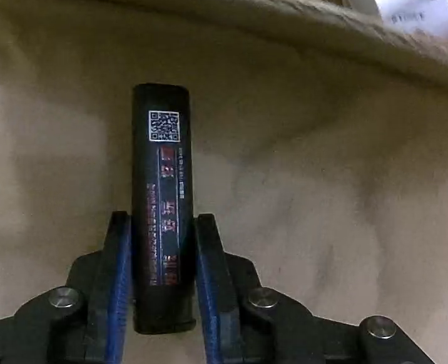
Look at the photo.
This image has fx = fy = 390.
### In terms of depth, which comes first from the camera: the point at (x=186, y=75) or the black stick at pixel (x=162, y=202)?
black stick at pixel (x=162, y=202)

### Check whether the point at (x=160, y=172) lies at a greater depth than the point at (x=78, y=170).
no

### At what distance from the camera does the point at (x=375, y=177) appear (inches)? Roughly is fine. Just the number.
6

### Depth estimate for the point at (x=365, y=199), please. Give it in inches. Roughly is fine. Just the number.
6

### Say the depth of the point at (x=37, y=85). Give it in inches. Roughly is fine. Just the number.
6

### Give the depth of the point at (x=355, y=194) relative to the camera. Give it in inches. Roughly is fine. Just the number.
6

